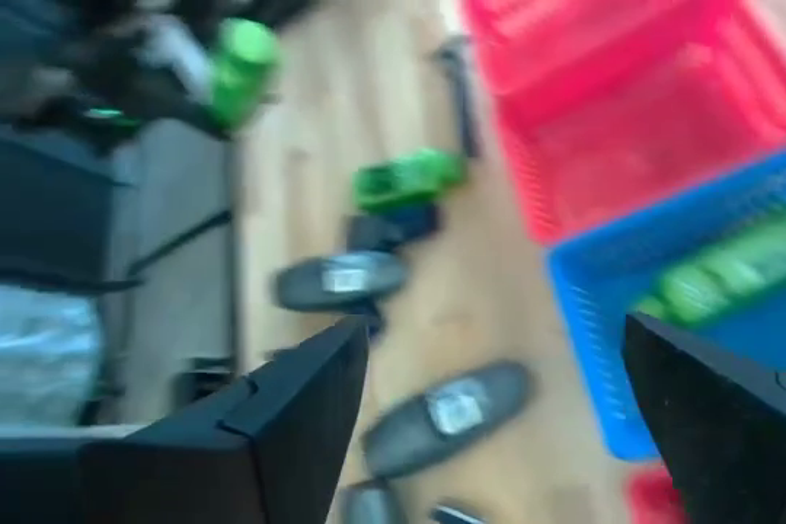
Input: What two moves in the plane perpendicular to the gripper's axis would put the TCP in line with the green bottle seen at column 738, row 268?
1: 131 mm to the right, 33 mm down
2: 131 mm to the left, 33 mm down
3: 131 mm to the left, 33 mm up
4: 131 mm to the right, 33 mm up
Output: 1
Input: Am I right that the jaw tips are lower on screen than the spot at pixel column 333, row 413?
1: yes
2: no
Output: 2
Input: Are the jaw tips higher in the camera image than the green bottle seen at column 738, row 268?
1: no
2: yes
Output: 1
